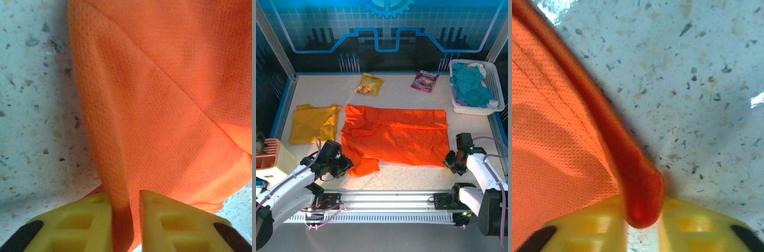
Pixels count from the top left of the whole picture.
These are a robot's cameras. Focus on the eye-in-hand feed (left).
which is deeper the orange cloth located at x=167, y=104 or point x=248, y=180 point x=248, y=180
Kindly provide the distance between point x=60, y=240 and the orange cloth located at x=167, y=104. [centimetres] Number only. 7.2
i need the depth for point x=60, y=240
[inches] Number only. 2.3
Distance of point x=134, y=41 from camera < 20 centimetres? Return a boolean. true
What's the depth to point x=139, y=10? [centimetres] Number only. 7.5
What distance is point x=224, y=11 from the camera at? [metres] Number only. 0.096
